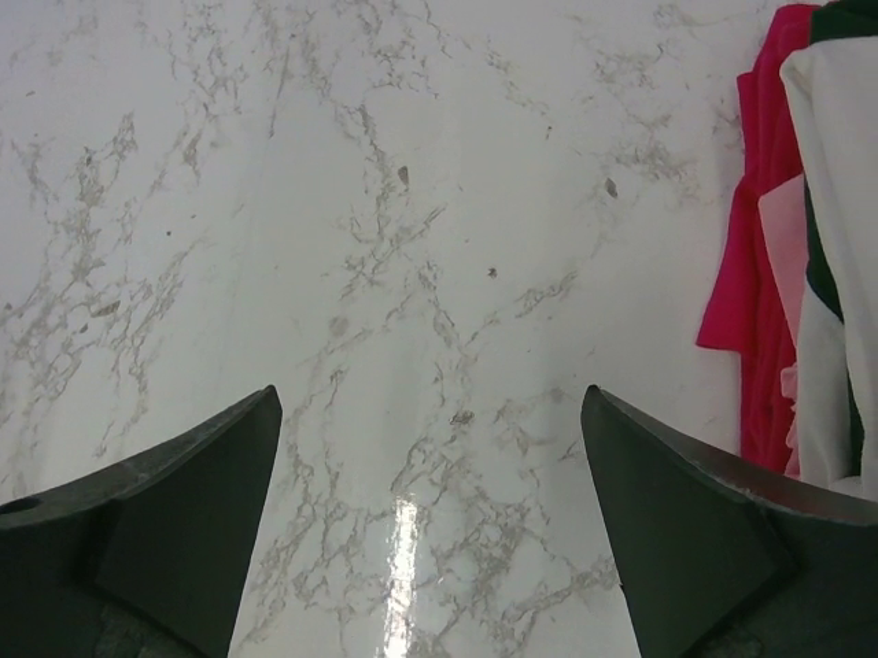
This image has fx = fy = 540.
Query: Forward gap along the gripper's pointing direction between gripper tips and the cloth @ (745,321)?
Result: 78mm.
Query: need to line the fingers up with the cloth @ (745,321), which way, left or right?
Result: Right.
